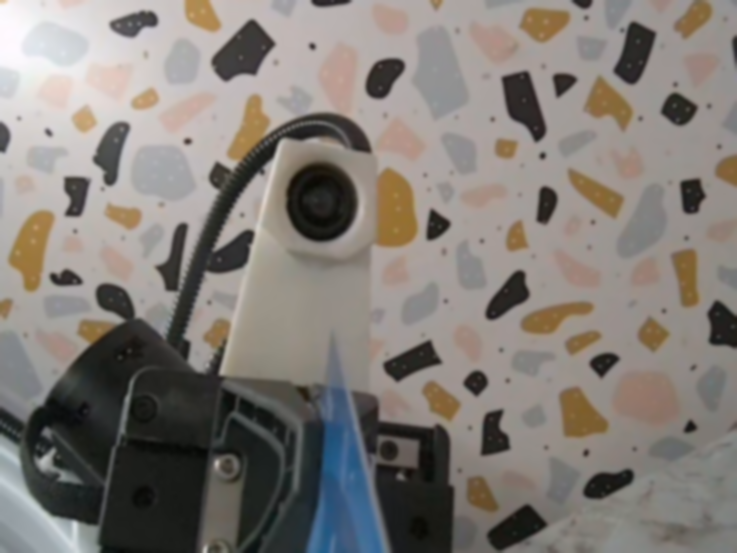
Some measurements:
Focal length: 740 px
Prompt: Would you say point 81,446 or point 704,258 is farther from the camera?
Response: point 704,258

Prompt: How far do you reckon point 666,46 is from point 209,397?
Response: about 570 millimeters

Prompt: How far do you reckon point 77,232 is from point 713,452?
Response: about 610 millimeters

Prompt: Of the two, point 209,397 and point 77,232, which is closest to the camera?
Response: point 209,397

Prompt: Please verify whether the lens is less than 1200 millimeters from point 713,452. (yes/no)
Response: yes

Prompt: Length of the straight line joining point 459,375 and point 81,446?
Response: about 475 millimeters

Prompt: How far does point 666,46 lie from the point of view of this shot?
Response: about 647 millimeters

